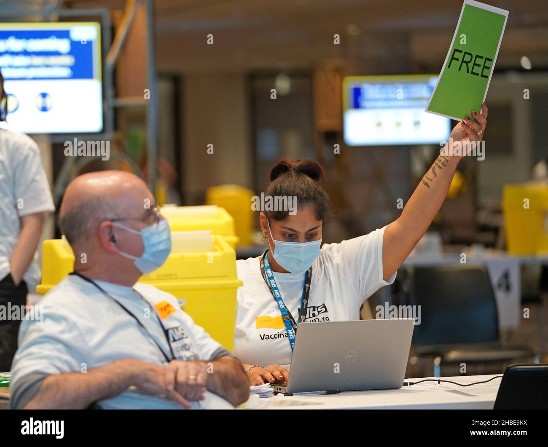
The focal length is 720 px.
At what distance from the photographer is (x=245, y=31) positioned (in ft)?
33.1

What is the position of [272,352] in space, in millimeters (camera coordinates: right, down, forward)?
(-5, 422, 2354)

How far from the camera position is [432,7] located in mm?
8586

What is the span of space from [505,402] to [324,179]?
0.98 m

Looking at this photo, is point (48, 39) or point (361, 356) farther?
point (48, 39)

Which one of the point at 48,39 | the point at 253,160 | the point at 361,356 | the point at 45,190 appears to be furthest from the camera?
the point at 253,160

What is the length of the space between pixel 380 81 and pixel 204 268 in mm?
7101

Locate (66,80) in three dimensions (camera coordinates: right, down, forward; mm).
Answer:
(-1306, -903, 4551)

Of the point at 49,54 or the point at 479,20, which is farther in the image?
the point at 49,54

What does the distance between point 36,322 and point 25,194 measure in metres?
1.62

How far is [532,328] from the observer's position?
7.38m

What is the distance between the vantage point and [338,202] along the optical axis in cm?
1143

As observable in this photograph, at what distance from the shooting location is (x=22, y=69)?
14.9 feet

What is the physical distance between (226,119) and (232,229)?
1173cm

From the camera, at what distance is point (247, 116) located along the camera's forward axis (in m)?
14.7

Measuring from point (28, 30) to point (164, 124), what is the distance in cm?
1032

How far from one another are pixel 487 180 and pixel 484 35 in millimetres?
13118

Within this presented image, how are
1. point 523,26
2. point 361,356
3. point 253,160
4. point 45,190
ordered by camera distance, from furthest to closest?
point 253,160 > point 523,26 > point 45,190 > point 361,356

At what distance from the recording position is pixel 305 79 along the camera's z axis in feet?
48.8

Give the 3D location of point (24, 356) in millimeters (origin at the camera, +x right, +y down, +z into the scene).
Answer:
(-525, 279, 1517)

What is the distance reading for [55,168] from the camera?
5820 mm

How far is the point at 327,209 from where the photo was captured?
2412mm
